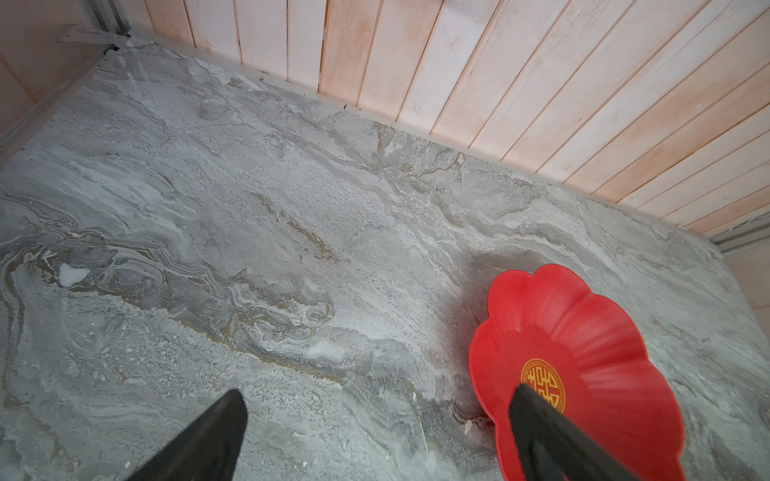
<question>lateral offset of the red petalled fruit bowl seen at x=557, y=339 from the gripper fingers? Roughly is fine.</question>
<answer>0.23 m right, approximately.</answer>
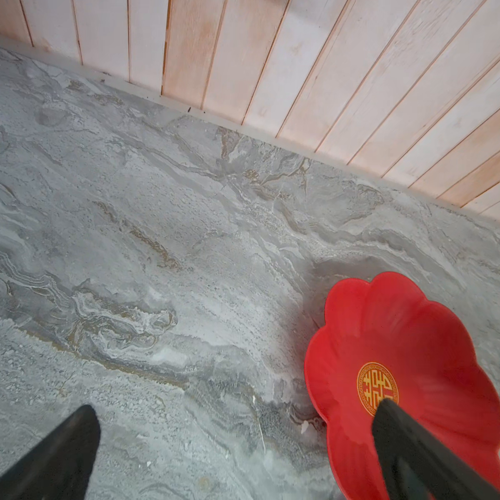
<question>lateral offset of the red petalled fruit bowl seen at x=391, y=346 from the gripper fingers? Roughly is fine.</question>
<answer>0.21 m right, approximately.</answer>
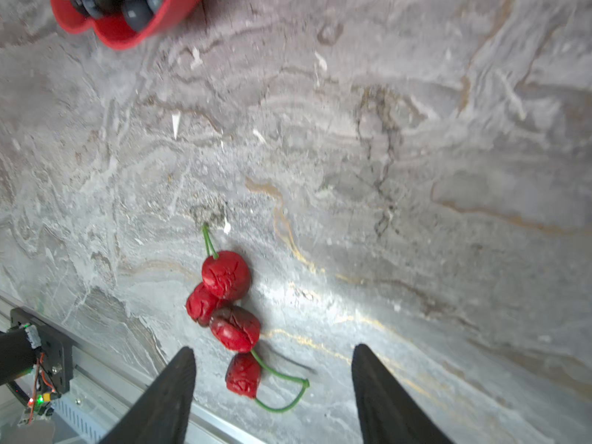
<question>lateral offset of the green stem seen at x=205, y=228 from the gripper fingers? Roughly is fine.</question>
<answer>0.05 m left, approximately.</answer>
